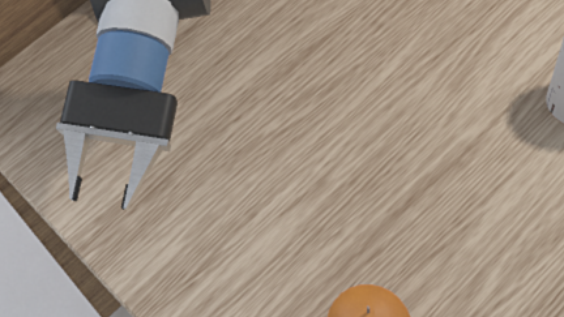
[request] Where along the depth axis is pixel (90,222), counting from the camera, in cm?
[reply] 78.6 cm
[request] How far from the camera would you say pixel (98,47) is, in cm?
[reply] 63.2 cm
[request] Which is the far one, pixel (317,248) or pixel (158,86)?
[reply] pixel (317,248)
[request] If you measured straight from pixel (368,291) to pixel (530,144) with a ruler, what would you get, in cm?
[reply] 25.1 cm
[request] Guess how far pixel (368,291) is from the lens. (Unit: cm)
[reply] 65.2 cm
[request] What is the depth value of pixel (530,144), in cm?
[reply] 78.6 cm
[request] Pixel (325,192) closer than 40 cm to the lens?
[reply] no
